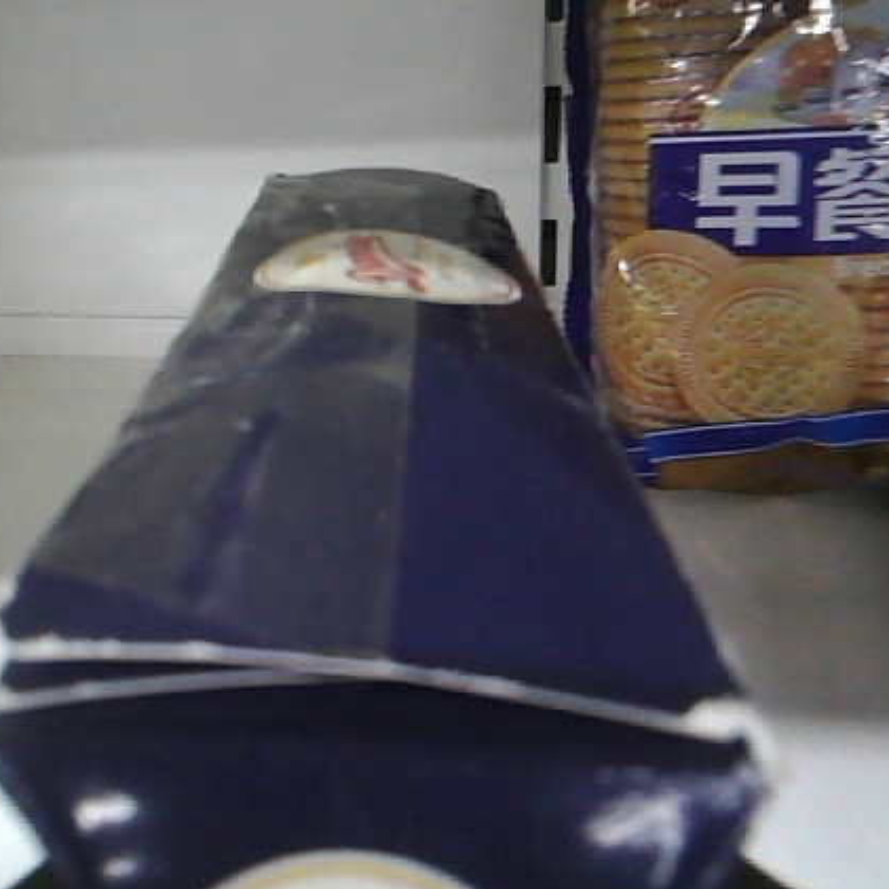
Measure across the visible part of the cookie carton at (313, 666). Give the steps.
True size ~ 4.8 cm
Opposite edges: (24, 810), (643, 504)
Size in the image = sqrt((643 - 24)**2 + (810 - 504)**2) = 691 px
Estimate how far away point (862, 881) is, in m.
0.222
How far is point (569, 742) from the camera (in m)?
0.069
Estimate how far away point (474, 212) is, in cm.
15.3
